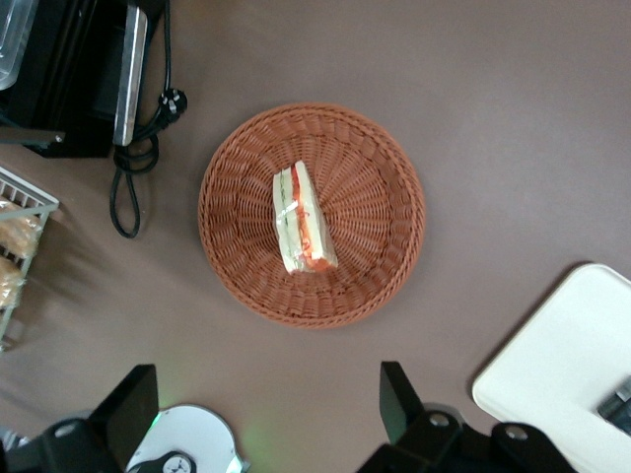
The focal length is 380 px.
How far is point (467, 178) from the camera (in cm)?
51.4
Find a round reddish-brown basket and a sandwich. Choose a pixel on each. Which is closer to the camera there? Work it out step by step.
Round reddish-brown basket: pixel (374, 197), depth ≈ 52.0 cm
Sandwich: pixel (304, 219), depth ≈ 45.6 cm
Depths: 45.6 < 52.0
Closer to the camera: sandwich
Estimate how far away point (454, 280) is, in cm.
54.4
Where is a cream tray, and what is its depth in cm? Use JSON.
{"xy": [562, 366], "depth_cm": 54.8}
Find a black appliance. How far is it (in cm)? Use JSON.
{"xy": [89, 79], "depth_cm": 46.8}
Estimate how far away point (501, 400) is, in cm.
57.1
